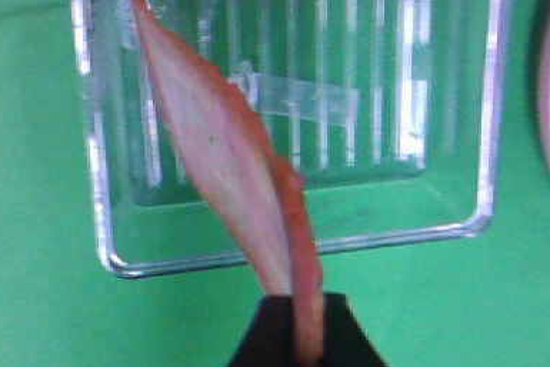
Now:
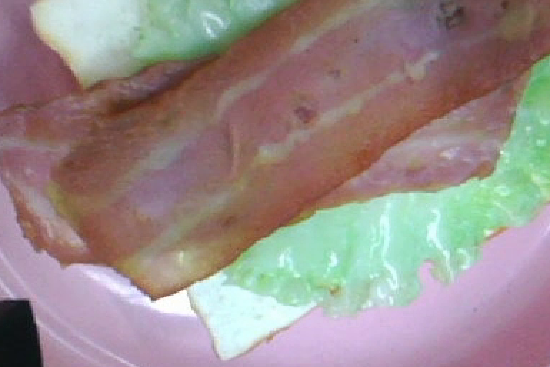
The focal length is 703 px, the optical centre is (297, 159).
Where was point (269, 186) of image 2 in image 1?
out of view
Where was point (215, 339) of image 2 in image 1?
out of view
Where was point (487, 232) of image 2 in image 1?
out of view
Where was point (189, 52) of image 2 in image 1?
out of view
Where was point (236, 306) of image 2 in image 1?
out of view
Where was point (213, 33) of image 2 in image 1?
out of view
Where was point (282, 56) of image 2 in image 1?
out of view
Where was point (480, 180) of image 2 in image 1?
out of view
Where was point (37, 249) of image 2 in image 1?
out of view
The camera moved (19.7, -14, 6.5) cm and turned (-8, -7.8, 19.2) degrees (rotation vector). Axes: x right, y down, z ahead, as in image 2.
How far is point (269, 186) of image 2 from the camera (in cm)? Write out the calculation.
In image 1: out of view, so can't triangulate
Estimated depth ≈ 16.9 cm
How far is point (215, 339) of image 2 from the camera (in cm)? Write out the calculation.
In image 1: out of view, so can't triangulate
Estimated depth ≈ 19.7 cm
